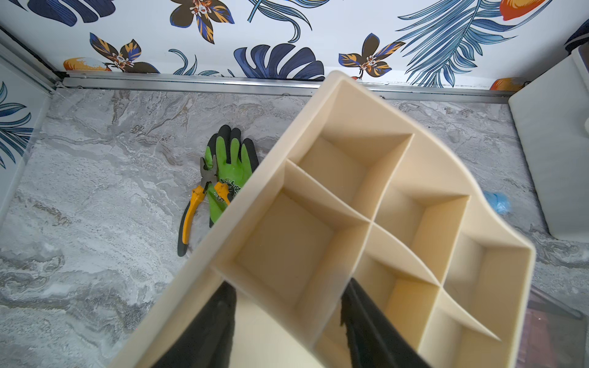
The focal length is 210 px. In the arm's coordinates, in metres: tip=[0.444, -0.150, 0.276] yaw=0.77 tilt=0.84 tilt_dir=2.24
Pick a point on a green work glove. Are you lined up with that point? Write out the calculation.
Green work glove: at (229, 172)
Where the gripper would land if lowered vertically: (273, 267)
Error right in the image ≈ -0.082 m
Error up in the image ≈ 0.148 m
Image right, in the arm's axes = (cos(yaw), sin(yaw)) = (cos(0.77), sin(0.77)) = (0.718, 0.696)
Image up, in the arm's axes = (-sin(yaw), cos(yaw)) = (-0.696, 0.718)
Move = error right · image right + error up · image up = -0.082 · (0.718, 0.696) + 0.148 · (-0.696, 0.718) = (-0.162, 0.049) m
Goal = tip + move = (0.444, -0.150) + (-0.162, 0.049) = (0.282, -0.101) m
Length of the move = √((-0.162)² + 0.049²) = 0.169 m
Lined up (within 0.02 m)? 0.169 ≥ 0.02, so no
